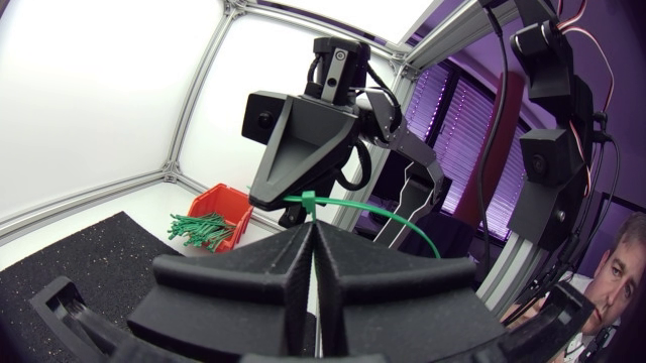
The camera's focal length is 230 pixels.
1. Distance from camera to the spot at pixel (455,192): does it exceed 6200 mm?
no
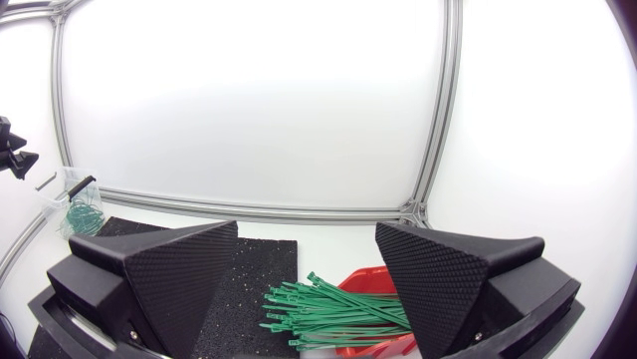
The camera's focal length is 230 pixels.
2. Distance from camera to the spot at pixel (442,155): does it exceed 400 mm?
yes
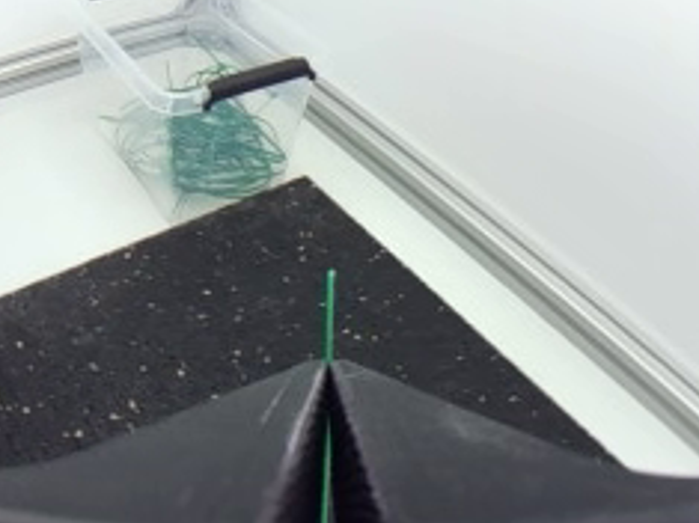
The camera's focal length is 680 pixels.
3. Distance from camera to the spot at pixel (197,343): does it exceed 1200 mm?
no
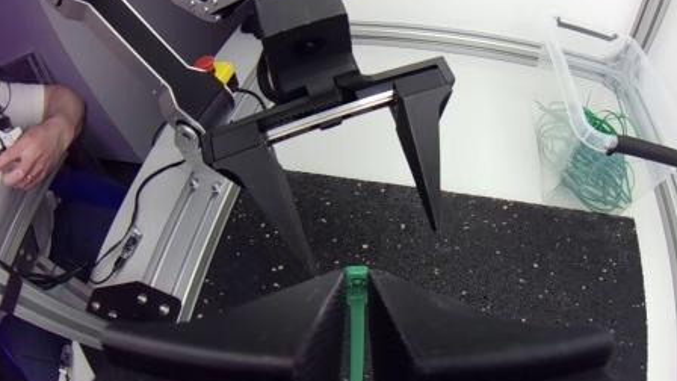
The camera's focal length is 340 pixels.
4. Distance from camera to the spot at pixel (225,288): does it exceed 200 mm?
yes
